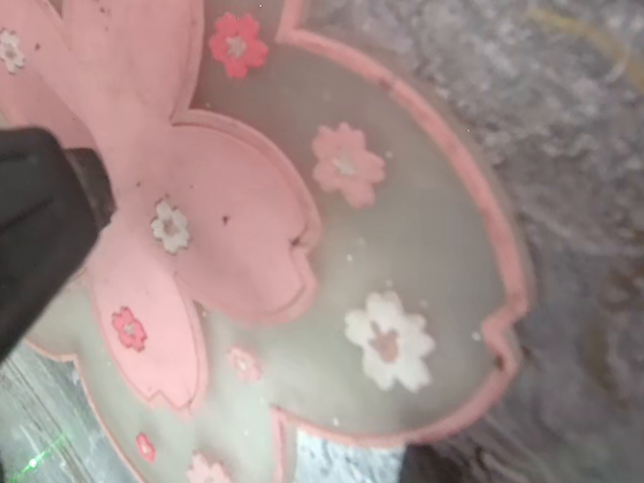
Check whether the distance from the camera to the spot at pixel x=130, y=304 exceeds 200mm.
A) No B) Yes
Answer:
A
What distance separates the spot at pixel x=262, y=76 from the camera?
A) 55mm B) 93mm C) 33mm D) 156mm
Answer:
B
How far does the spot at pixel x=130, y=304 sit from the spot at pixel x=479, y=241?
A) 157mm B) 80mm
Answer:
B
What depth would a depth sensor at the camera report for the spot at pixel x=593, y=207?
A) 220mm B) 78mm C) 131mm
Answer:
B
